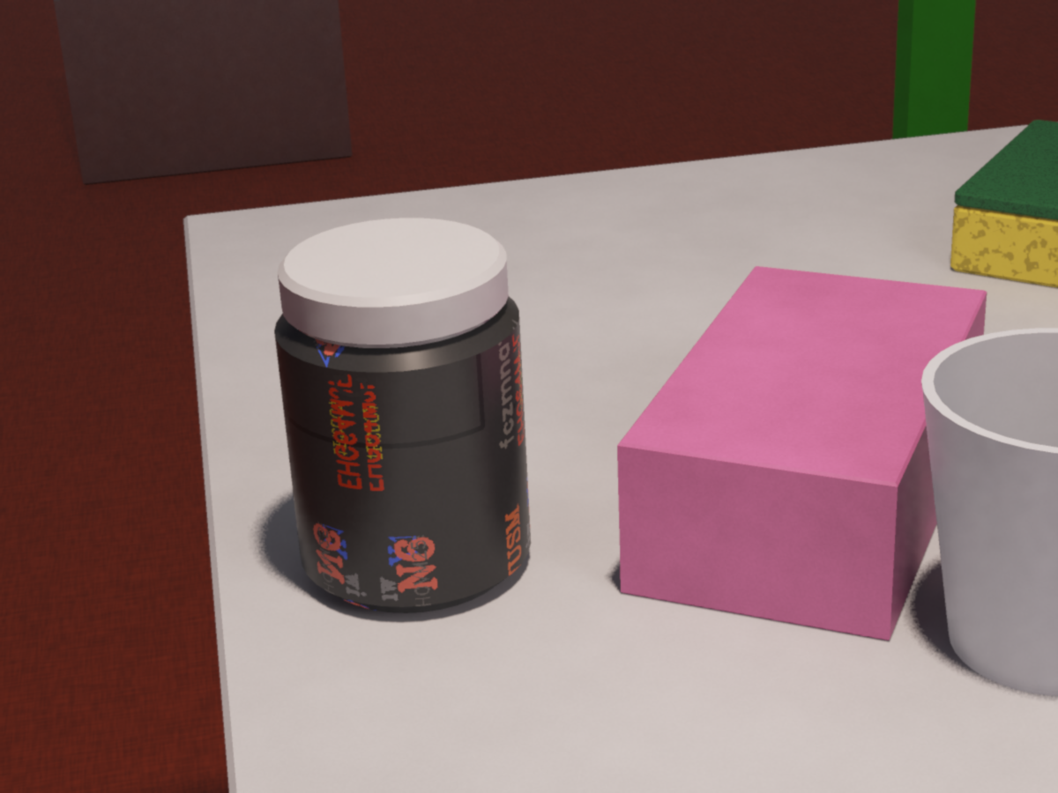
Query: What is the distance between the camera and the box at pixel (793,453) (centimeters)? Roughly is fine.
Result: 50 cm
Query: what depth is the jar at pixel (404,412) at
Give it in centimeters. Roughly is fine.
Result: 49 cm
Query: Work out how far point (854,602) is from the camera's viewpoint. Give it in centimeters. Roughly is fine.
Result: 50 cm
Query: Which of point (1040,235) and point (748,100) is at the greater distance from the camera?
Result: point (748,100)
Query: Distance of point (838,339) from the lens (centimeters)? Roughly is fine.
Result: 57 cm
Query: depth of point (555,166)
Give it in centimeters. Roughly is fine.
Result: 287 cm
